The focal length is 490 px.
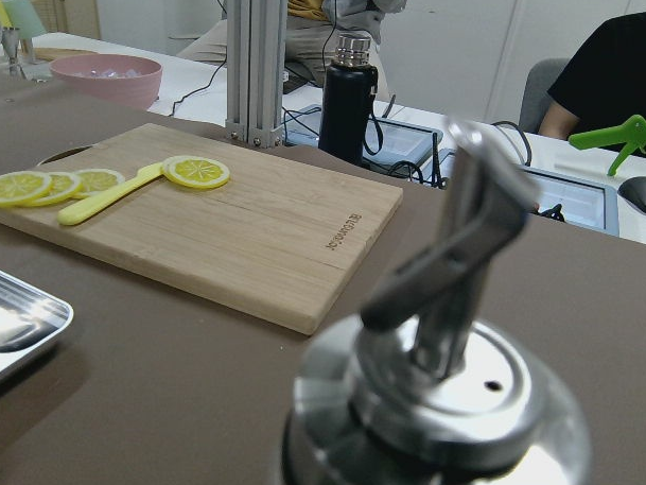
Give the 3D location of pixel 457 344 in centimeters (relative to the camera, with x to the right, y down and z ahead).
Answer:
(2.2, 1.7, 8.0)

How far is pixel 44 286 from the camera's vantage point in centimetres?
35.3

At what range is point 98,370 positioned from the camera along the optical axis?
29.2 centimetres

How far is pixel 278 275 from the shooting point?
0.364 meters

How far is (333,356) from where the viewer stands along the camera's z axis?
0.300ft

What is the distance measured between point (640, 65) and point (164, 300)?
1278 millimetres

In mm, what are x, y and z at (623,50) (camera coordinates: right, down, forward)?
(729, -466, 1173)

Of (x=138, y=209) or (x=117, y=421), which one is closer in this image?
(x=117, y=421)

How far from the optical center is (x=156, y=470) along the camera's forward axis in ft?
0.795

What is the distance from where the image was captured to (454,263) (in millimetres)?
73

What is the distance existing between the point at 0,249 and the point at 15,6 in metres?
0.946

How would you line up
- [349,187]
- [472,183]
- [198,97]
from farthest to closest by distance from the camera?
1. [198,97]
2. [349,187]
3. [472,183]

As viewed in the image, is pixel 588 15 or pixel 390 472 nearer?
pixel 390 472

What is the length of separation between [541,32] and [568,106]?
3.213ft

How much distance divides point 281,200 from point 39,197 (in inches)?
8.07

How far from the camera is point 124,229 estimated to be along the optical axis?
0.396 metres

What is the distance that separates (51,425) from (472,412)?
0.256 metres

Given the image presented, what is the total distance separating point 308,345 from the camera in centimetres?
32.6

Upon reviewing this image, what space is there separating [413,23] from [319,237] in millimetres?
2085

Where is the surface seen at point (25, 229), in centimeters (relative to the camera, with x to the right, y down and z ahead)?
(-24.2, -1.0, 40.3)

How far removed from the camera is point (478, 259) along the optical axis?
72 mm

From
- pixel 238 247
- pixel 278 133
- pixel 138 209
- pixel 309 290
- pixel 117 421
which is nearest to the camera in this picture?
pixel 117 421

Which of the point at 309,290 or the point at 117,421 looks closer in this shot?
the point at 117,421
